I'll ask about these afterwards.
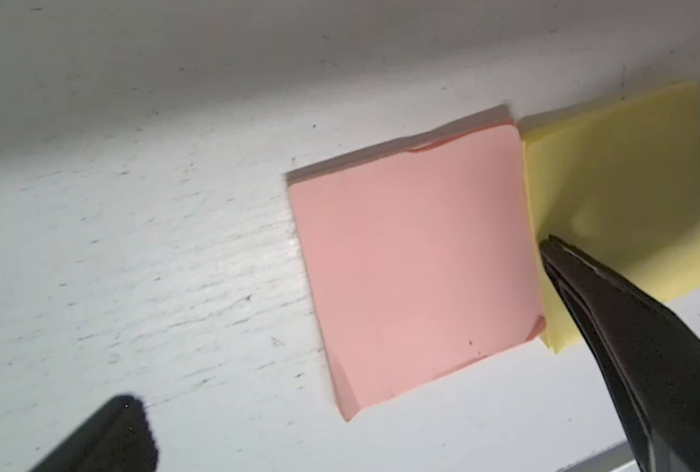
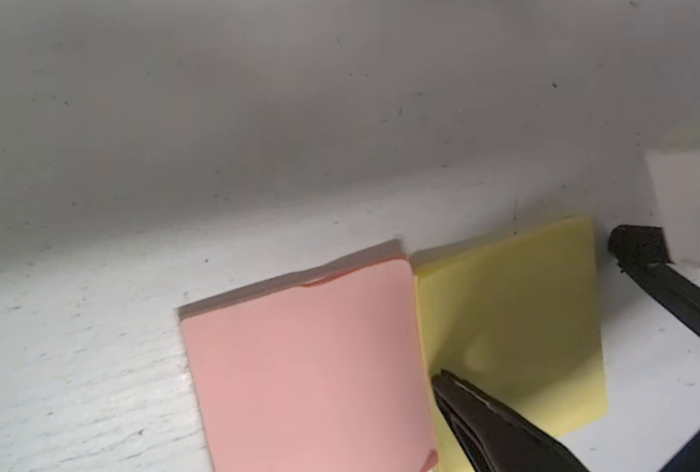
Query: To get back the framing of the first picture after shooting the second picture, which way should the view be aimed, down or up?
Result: down
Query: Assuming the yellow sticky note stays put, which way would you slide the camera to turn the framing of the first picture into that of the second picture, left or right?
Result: right
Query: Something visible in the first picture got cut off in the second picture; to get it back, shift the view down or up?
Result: down
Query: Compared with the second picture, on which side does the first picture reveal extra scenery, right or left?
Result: left
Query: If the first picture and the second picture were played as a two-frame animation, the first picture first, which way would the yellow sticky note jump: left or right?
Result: left
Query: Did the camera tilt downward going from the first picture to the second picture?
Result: no
